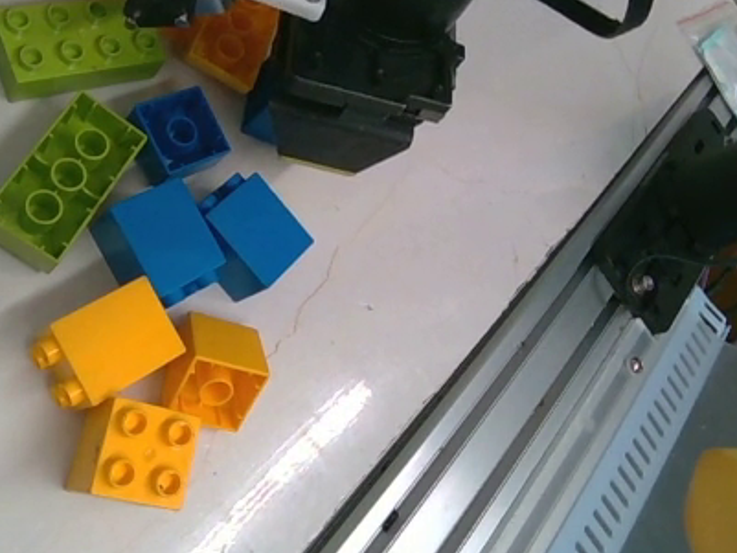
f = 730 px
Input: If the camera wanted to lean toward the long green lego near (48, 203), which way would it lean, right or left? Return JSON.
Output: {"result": "left"}
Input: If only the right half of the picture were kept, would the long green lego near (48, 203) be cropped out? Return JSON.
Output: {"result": "yes"}
